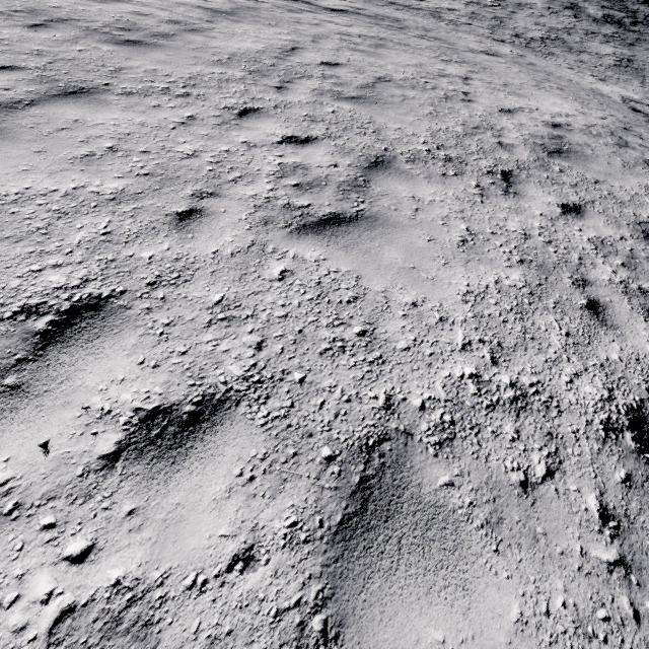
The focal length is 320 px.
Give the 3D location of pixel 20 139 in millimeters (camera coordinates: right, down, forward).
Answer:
(-3151, -1920, 3367)

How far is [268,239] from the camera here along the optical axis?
9.86 ft

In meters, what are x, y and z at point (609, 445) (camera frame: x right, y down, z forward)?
(2.02, 0.86, 2.29)

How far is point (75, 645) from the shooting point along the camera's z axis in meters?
1.25

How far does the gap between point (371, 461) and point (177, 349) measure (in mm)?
1409

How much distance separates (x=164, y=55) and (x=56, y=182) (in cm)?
438

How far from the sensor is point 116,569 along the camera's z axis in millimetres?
1401

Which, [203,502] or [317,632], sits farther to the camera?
[203,502]

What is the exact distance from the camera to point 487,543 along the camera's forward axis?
174 centimetres

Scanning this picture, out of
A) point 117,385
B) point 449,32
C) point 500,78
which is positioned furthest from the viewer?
point 449,32

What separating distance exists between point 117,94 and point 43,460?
5007 mm

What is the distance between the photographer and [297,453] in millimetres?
1840

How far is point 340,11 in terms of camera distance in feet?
44.0

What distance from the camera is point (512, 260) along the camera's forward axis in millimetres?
3586

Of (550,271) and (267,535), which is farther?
(550,271)

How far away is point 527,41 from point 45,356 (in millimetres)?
30829

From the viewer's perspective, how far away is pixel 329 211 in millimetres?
3492

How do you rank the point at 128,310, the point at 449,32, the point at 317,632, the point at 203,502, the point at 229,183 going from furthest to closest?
the point at 449,32, the point at 229,183, the point at 128,310, the point at 203,502, the point at 317,632

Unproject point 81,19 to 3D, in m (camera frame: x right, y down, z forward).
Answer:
(-4.48, -5.62, 5.98)

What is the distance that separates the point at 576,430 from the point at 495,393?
600 millimetres

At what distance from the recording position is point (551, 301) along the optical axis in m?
3.23

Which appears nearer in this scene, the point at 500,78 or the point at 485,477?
the point at 485,477

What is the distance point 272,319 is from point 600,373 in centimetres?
276
